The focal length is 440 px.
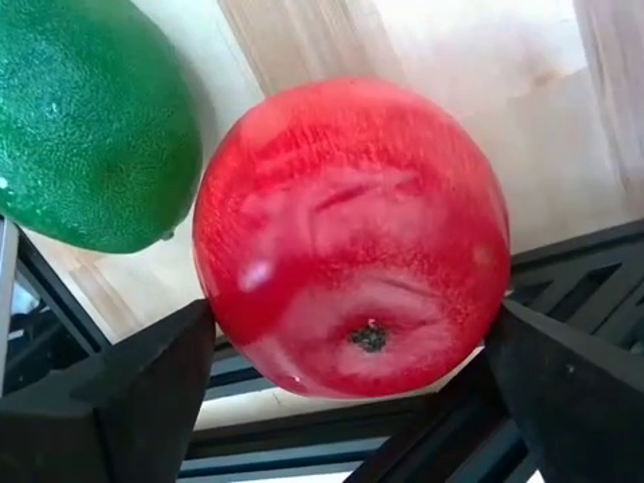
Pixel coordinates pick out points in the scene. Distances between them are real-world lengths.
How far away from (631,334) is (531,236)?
0.047m

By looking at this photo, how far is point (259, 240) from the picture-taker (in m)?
0.086

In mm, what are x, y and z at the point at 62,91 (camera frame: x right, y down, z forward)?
(-59, -34, 97)

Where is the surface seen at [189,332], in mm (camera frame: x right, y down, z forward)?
(-27, 19, 89)

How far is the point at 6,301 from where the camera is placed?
0.608 ft

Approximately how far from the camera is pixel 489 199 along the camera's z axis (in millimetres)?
91

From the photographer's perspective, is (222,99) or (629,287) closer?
(629,287)

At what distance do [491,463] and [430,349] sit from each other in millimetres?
31

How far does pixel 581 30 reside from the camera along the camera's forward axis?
11.5 cm

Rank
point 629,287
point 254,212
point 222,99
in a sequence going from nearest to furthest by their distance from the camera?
point 254,212, point 629,287, point 222,99

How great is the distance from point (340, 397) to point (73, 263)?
0.158m

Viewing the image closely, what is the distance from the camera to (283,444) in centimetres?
20.8

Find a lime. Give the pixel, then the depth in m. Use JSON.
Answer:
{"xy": [47, 121], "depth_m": 0.098}

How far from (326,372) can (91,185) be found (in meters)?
0.072

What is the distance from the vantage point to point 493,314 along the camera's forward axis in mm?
96

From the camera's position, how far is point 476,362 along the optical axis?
0.114m

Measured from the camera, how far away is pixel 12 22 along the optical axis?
0.307 feet

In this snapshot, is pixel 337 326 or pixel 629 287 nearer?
pixel 337 326
